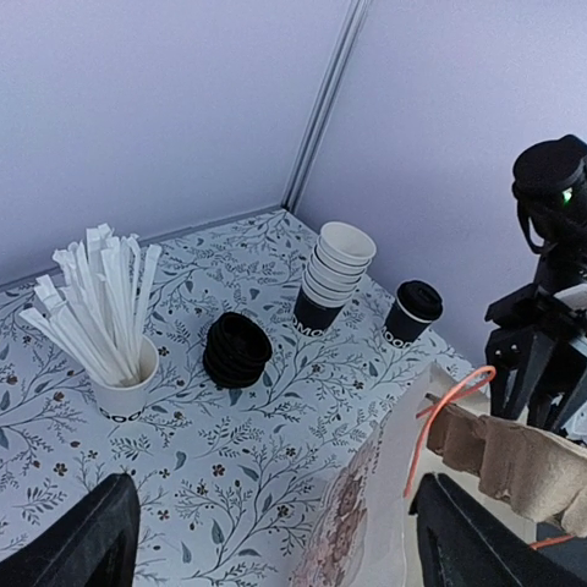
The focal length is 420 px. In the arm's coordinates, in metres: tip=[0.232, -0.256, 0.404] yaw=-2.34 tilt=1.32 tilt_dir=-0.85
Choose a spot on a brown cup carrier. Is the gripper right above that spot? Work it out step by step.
Brown cup carrier: at (555, 482)
Going straight down, the gripper lands: below the picture
Offset right in the picture ≈ 0.155 m
Offset up in the picture ≈ 0.022 m
Picture right, in the arm's axes = (cos(yaw), sin(yaw)) = (cos(-2.34), sin(-2.34)) = (-0.696, -0.718)
Picture up, in the arm's axes = (-sin(yaw), cos(yaw)) = (0.718, -0.696)
Move = offset right · picture right + offset up · picture up = 0.155 · (-0.696, -0.718) + 0.022 · (0.718, -0.696) = (-0.092, -0.127) m
New position = tip + move = (0.232, -0.256) + (-0.092, -0.127) = (0.140, -0.383) m
Length of the move = √((-0.092)² + (-0.127)²) = 0.157 m
Lined up (within 0.02 m)? 0.157 ≥ 0.02, so no
